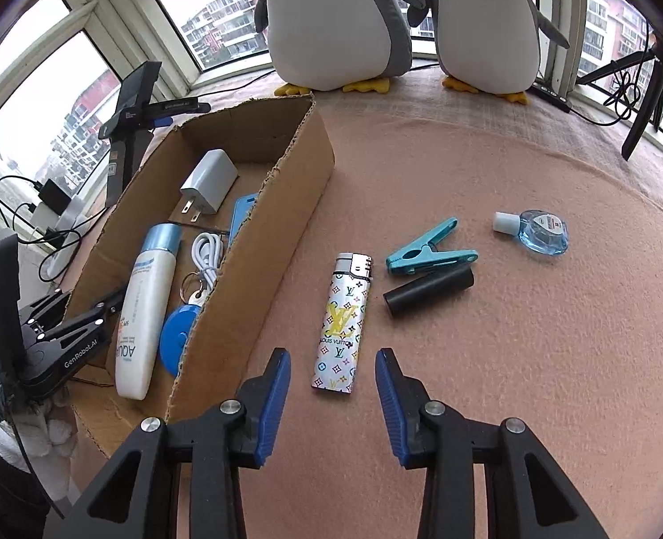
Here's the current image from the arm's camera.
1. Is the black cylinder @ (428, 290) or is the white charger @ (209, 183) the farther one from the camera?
the white charger
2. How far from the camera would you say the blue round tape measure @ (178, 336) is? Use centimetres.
15.5 centimetres
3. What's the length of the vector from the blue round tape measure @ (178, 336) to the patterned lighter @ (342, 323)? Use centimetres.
10.7 centimetres
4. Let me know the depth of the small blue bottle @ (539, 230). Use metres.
0.133 metres
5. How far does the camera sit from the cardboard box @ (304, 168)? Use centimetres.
16.0 centimetres
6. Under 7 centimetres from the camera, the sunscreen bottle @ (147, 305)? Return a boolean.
false
